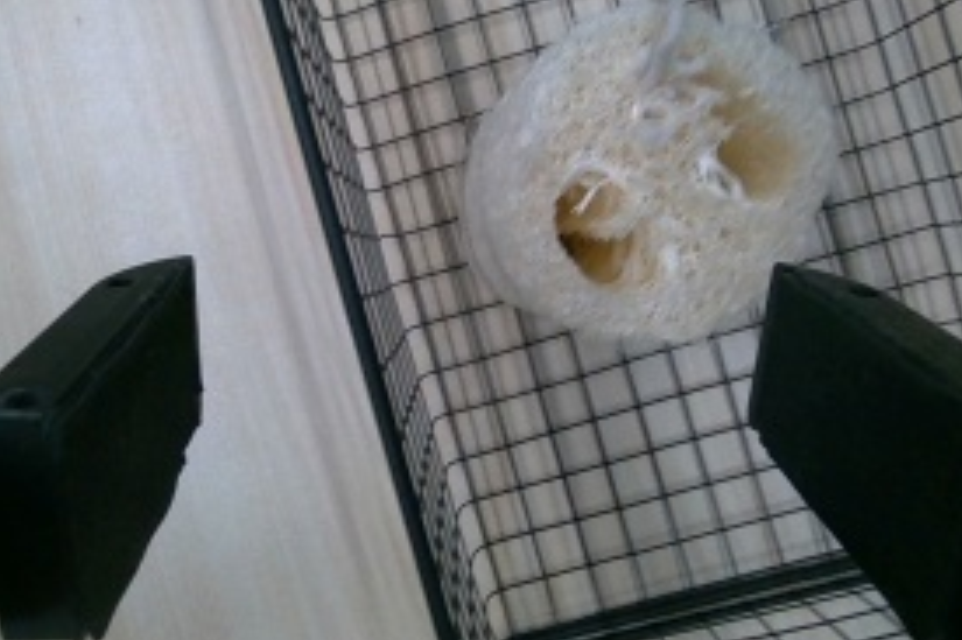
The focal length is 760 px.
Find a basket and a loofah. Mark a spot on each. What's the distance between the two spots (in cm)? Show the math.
Basket: at (362, 333), depth ≈ 13.8 cm
Loofah: at (648, 176), depth ≈ 13.4 cm
Gap in the image plane ≈ 5.8 cm
Depth gap = 13.8 − 13.4 = 0.4 cm
Straight-line distance = √(gap in the image plane² + depth gap²) = √(5.8² + 0.4²) = 5.8 cm
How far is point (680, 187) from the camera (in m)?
0.13
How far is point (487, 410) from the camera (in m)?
0.21
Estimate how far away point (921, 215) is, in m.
0.21
